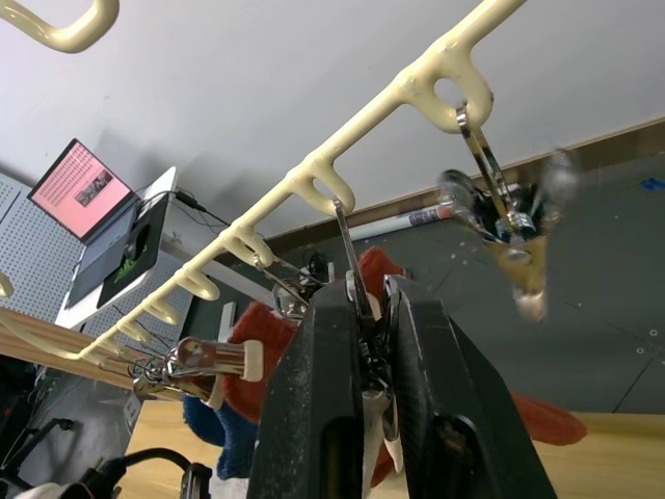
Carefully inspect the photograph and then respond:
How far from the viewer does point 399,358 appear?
7.8 cm

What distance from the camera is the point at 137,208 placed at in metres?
1.096

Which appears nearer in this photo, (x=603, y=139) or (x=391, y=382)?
(x=391, y=382)

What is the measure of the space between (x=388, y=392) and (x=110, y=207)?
130.7 cm

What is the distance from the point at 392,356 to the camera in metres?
0.083

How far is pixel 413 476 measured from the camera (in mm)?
67

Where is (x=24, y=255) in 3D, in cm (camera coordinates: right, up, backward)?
(-102.3, -2.7, -131.7)

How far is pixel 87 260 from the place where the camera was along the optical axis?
3.756 ft

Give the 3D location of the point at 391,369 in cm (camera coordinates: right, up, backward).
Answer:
(1.2, -2.6, -8.5)

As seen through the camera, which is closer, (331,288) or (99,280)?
(331,288)

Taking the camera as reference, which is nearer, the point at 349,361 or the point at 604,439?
the point at 349,361

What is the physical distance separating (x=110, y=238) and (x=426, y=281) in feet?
2.960

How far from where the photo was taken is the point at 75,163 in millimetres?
1110

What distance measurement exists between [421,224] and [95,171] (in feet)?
3.174

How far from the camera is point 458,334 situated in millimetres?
75

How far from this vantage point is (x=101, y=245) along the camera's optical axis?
1130 mm

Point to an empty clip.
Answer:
[509,229]

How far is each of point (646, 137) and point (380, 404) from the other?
1128 mm
